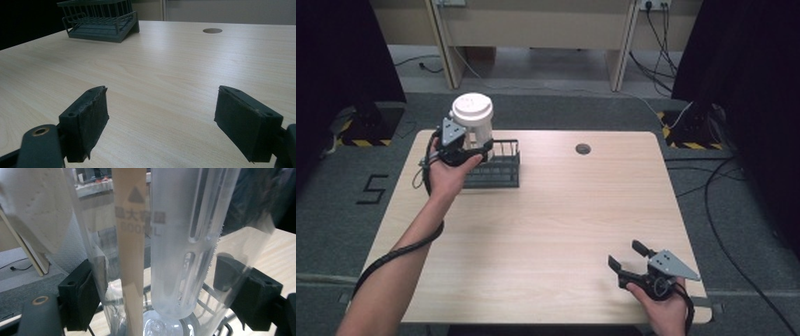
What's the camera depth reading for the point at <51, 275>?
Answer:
approx. 146.1 centimetres
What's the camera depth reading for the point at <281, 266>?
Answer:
approx. 36.9 centimetres
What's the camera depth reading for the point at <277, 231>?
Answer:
approx. 50.7 centimetres
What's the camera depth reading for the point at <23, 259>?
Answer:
approx. 172.4 centimetres
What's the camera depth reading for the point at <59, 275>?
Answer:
approx. 145.6 centimetres
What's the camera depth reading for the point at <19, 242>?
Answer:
approx. 118.8 centimetres
